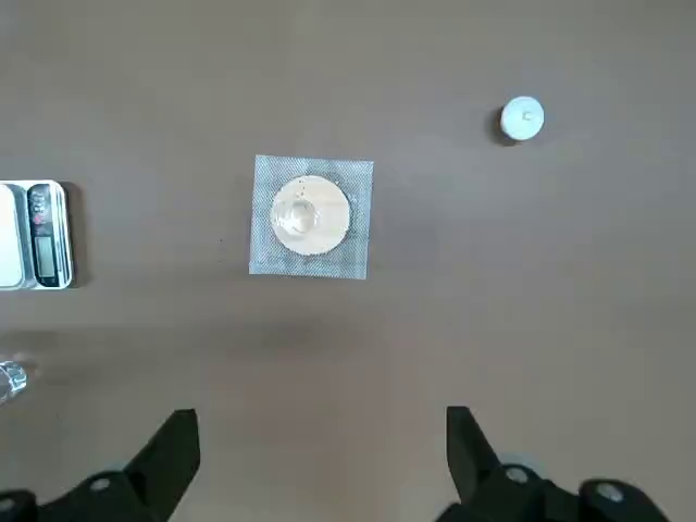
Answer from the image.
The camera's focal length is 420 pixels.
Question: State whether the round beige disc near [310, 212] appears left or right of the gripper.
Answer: Confirmed: left.

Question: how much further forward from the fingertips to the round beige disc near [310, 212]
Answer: 29.3 cm more.

